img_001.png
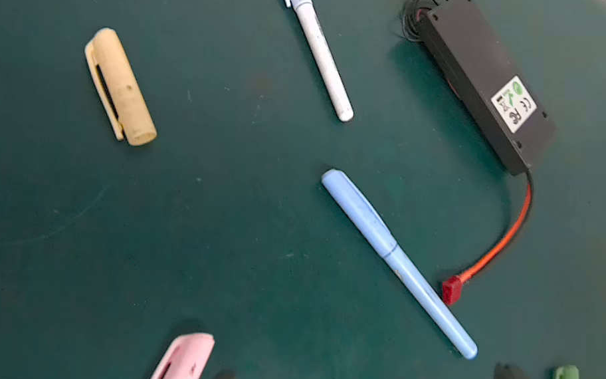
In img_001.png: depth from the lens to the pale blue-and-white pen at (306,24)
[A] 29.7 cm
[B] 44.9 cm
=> [A] 29.7 cm
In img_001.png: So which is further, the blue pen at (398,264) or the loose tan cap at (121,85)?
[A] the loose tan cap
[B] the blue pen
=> [B] the blue pen
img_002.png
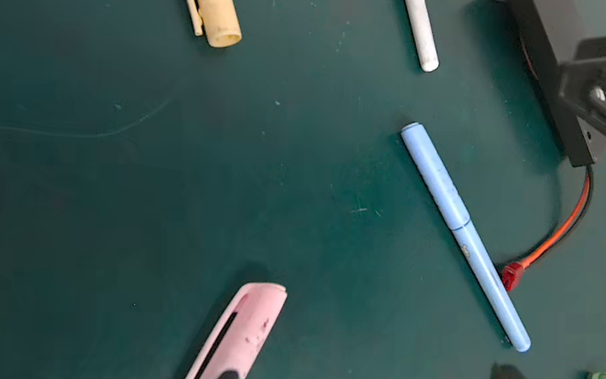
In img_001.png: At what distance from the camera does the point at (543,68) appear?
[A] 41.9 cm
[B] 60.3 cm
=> [A] 41.9 cm
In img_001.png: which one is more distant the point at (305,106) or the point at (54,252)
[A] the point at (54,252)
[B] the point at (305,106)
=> [B] the point at (305,106)
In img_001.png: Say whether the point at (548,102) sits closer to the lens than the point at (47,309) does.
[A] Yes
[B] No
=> [B] No
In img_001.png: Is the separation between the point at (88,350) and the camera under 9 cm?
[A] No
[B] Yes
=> [A] No
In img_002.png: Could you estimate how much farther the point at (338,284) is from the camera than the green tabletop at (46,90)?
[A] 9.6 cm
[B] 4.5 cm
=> [B] 4.5 cm
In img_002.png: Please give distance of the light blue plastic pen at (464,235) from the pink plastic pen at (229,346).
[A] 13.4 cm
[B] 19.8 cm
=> [A] 13.4 cm
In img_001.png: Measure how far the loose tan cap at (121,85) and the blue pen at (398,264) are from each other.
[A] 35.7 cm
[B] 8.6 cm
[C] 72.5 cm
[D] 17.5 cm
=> [D] 17.5 cm
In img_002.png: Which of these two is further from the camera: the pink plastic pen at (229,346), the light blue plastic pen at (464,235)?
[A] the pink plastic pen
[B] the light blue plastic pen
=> [B] the light blue plastic pen
